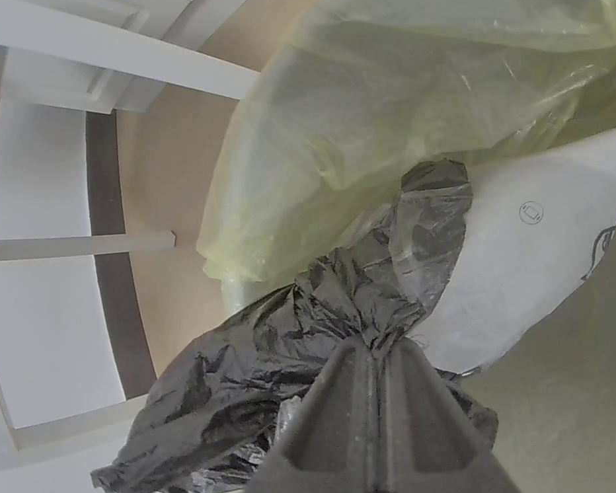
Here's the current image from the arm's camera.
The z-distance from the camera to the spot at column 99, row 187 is 34.7 in.
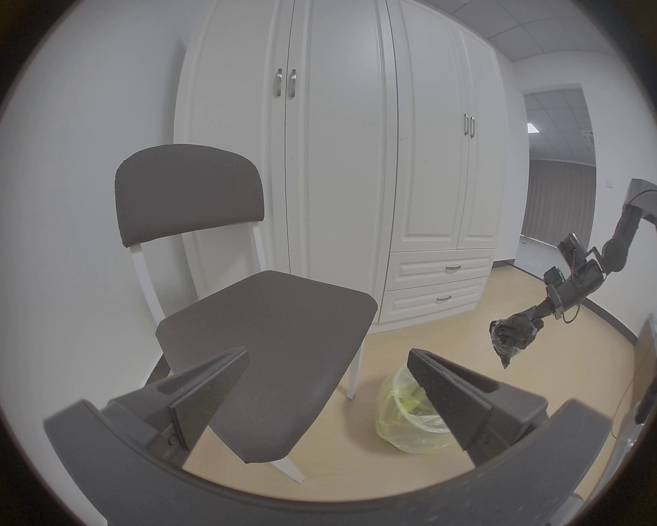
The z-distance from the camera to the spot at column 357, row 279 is 28.8 in.
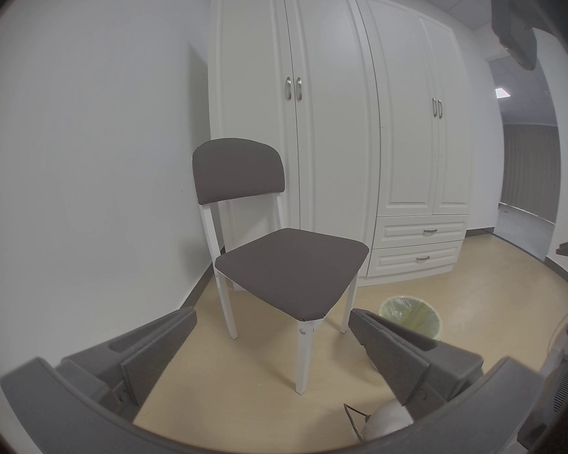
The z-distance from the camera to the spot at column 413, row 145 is 27.8 in.
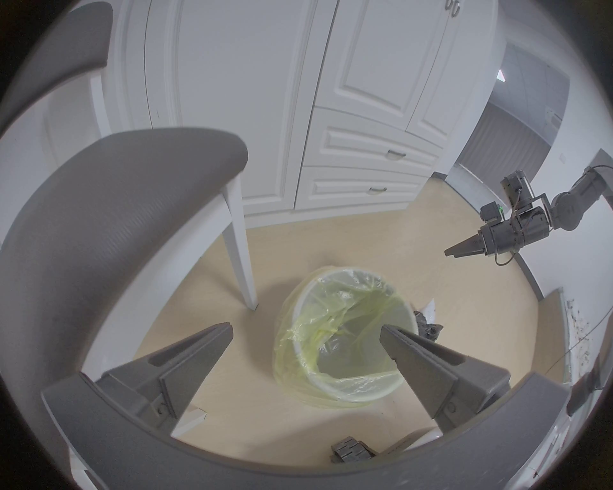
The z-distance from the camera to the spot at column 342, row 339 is 13.6 in.
